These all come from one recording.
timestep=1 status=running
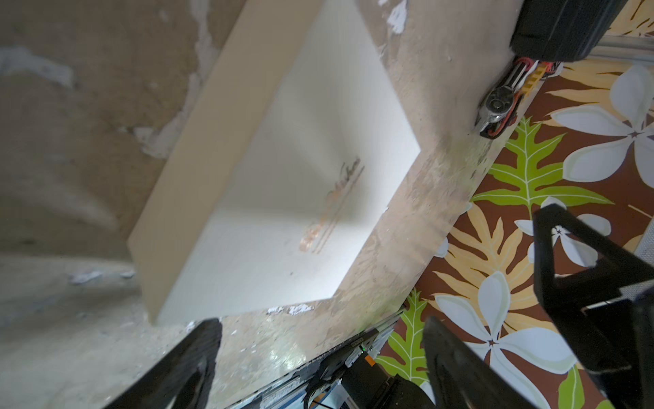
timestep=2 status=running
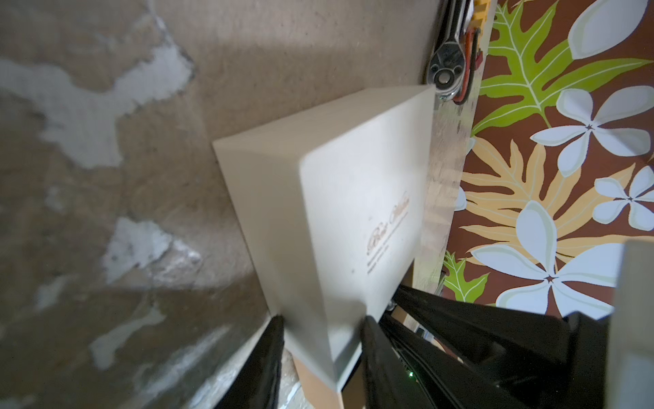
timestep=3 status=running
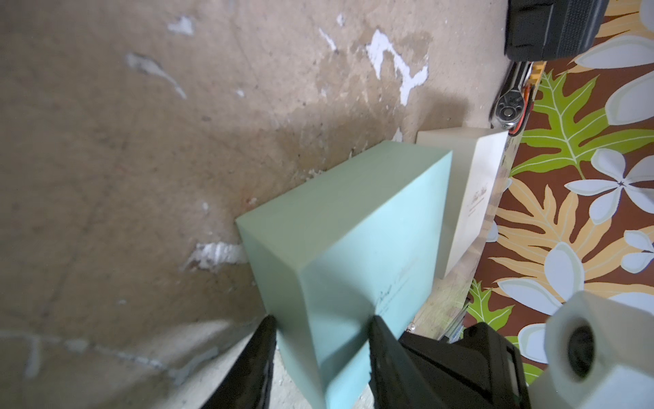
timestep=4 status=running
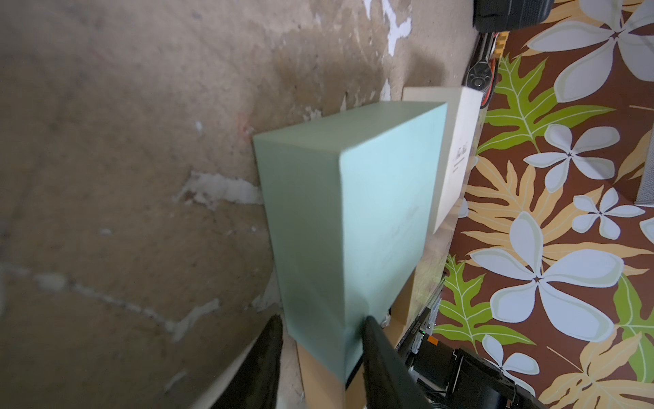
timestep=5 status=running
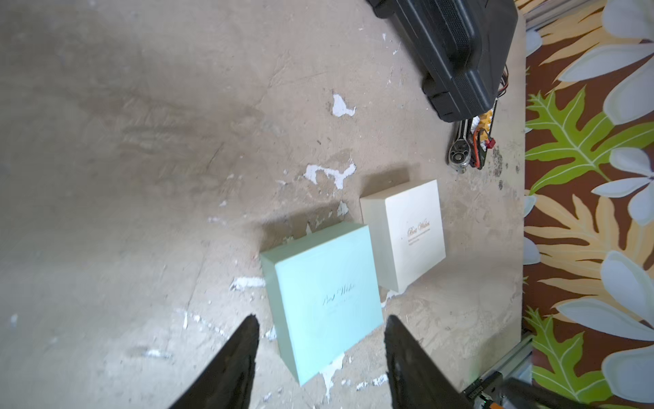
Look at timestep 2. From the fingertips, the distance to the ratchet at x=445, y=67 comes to 194 millimetres.
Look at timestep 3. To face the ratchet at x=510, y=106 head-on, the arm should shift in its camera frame up.
